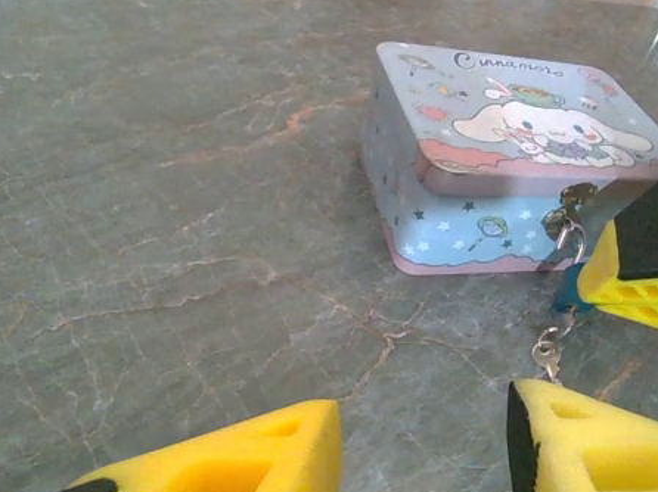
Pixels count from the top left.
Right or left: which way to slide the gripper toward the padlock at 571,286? Right
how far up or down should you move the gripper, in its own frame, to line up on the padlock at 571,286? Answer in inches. 3.9 inches down
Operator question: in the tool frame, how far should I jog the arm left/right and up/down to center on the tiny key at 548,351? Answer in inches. 2.5 inches right; 5.1 inches down
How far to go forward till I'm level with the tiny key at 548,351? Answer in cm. 16.7 centimetres
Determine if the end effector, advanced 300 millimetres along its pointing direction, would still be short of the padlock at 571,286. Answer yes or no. No
